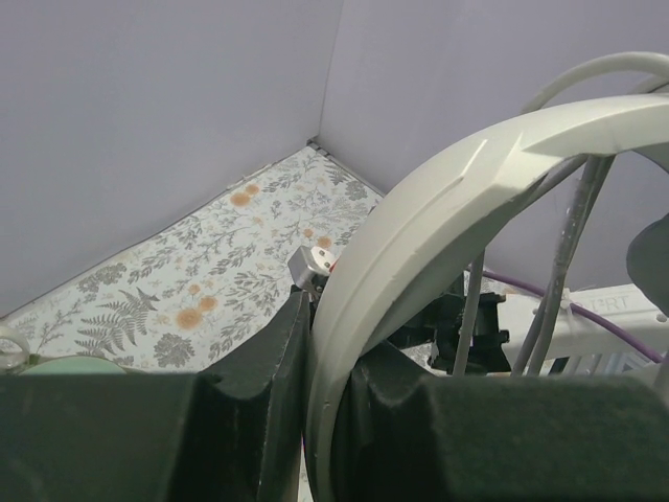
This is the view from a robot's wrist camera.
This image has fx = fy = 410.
Estimate depth: the spot at pixel (360, 240).

9.8 centimetres

camera to the spot at pixel (257, 226) longer than camera to the spot at pixel (145, 32)? (Y/N)

Y

From the viewpoint of this shot, is the spot at pixel (491, 32) under 30 centimetres away? (Y/N)

N

Which is further off, the spot at pixel (382, 310) or the spot at pixel (255, 39)?

the spot at pixel (255, 39)

Work out how far the spot at pixel (145, 32) is from the spot at pixel (333, 207).

47.9 centimetres

In this picture, how far from the camera is the spot at pixel (333, 207)?

89.9 centimetres

How far are the spot at pixel (382, 310) and the spot at pixel (491, 32) from each other?

74.0 centimetres

